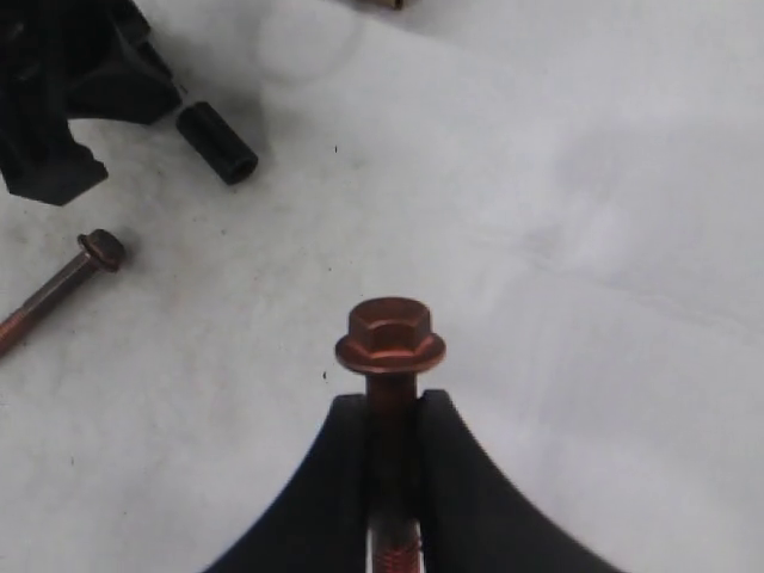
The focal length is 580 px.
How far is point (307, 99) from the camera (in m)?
0.27
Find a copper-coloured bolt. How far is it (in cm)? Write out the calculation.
Pixel: (389, 339)
Endpoints: (370, 520), (396, 298)
Apparent size = √((396 - 370)² + (520 - 298)²) = 224 px
Physical size ≈ 3.9 cm
Depth = focal length × physical size / apparent size = 580 × 3.9 / 224 = 10.1 cm
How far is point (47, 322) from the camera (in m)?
0.25
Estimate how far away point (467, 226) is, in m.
0.26
